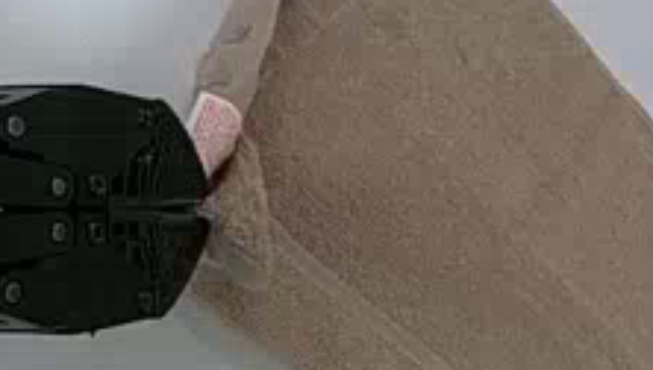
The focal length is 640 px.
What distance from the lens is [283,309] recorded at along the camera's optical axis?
0.896 ft

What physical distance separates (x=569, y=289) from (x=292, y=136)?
17.4 centimetres

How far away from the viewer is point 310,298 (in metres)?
0.28

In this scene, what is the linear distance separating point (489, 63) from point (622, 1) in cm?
15.8

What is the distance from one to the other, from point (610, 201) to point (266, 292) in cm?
22.7

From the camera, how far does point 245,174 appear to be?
0.910 ft

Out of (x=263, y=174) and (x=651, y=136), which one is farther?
(x=651, y=136)

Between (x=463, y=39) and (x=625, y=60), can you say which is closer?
(x=463, y=39)

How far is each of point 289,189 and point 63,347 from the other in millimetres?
109

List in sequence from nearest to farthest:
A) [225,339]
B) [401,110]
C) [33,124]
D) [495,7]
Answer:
[33,124]
[225,339]
[401,110]
[495,7]

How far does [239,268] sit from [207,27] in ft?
0.36

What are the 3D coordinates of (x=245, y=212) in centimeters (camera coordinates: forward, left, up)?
(27.2, 3.2, -1.2)

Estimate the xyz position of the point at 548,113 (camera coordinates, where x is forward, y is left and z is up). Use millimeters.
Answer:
(373, -135, 44)

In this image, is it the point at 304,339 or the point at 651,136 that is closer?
the point at 304,339

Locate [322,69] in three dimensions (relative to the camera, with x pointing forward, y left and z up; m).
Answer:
(0.318, 0.001, 0.057)

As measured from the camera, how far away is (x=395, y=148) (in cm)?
31.8

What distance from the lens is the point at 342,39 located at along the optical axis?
0.33 meters

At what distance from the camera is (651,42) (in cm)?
44.5

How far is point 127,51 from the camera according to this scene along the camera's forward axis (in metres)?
0.28

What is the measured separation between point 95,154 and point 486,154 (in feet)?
0.76

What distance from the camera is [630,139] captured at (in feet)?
1.31

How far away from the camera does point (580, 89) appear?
0.39 meters

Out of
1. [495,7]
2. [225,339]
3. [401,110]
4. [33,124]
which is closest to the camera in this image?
[33,124]
